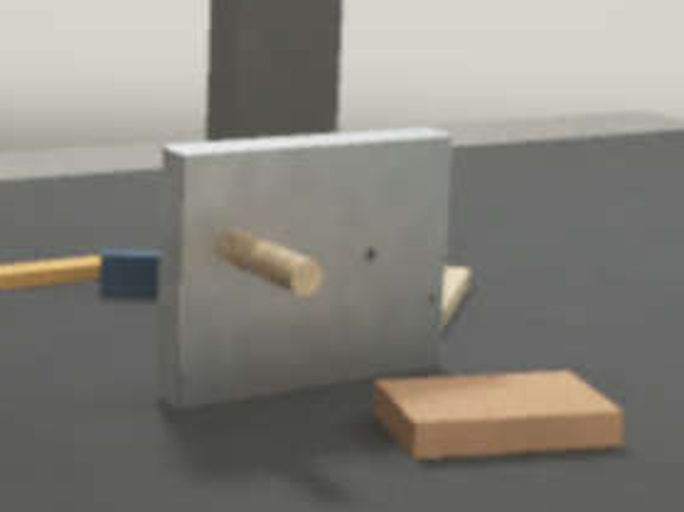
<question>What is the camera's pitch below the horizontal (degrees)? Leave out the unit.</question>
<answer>14</answer>
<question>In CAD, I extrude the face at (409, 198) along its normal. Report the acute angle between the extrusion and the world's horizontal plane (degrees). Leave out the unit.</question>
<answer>0</answer>
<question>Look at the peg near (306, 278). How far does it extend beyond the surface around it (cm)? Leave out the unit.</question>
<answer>6.3</answer>
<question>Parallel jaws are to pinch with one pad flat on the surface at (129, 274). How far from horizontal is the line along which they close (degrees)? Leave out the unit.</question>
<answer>0</answer>
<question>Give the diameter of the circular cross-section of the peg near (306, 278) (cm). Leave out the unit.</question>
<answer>1.5</answer>
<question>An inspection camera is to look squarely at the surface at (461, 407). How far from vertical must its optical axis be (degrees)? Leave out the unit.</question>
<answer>1</answer>
